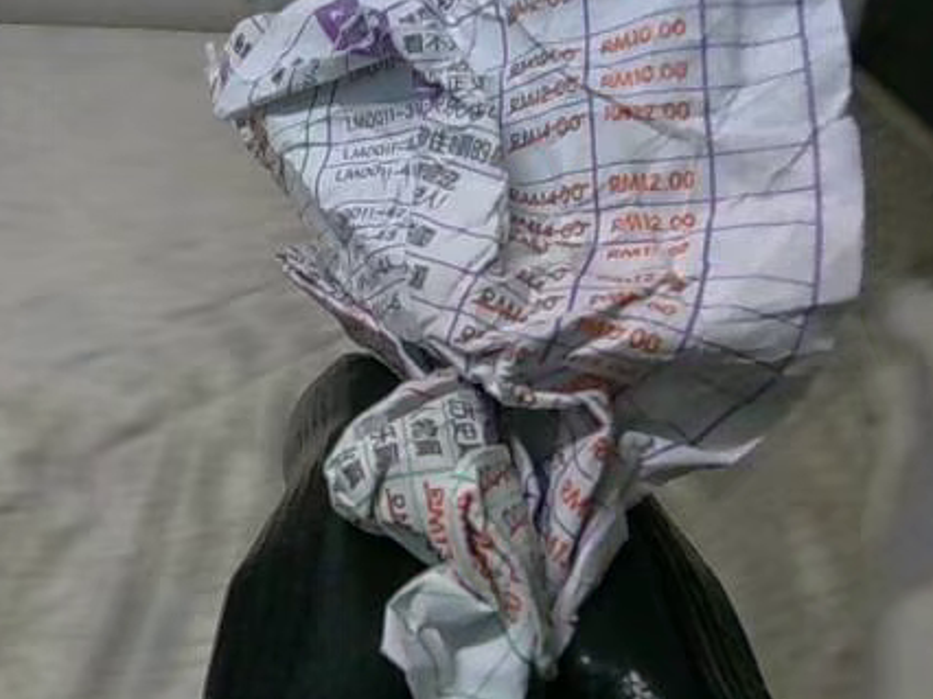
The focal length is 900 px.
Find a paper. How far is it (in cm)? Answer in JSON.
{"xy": [557, 134], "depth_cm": 7.8}
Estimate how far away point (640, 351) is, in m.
0.067
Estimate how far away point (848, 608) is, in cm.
51.0
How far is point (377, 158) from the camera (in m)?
0.087
